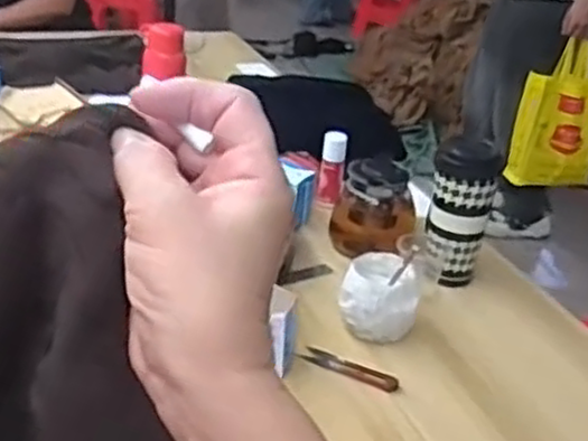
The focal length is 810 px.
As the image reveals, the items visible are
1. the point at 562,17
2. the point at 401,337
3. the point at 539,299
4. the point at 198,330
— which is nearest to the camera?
the point at 198,330

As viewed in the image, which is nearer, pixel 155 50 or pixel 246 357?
pixel 246 357

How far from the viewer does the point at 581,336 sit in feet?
3.30

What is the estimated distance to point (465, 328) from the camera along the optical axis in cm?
100.8

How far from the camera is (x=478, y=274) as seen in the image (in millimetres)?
1092

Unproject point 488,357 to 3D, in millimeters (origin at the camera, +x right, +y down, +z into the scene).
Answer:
(235, 165, 968)

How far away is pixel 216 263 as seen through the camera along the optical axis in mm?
270

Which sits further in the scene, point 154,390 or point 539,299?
point 539,299

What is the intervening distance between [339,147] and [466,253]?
0.29 metres

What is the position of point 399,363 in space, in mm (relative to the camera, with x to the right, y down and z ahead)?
(121, 165, 927)

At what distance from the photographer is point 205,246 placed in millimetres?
270

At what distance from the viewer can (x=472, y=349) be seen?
0.98m

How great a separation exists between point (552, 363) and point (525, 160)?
1.84 m

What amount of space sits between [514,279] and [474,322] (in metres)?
0.11

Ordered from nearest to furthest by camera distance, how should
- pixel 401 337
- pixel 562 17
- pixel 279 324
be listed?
pixel 279 324 < pixel 401 337 < pixel 562 17

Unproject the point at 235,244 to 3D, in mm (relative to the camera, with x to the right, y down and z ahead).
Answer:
(-20, 8, 275)

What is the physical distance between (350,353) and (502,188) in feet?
6.84

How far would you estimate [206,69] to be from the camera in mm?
2049

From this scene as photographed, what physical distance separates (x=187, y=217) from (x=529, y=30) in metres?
2.66

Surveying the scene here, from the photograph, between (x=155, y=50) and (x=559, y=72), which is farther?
(x=559, y=72)

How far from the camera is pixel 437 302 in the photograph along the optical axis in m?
1.05

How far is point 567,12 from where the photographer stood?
2601mm

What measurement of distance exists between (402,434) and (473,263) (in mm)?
343
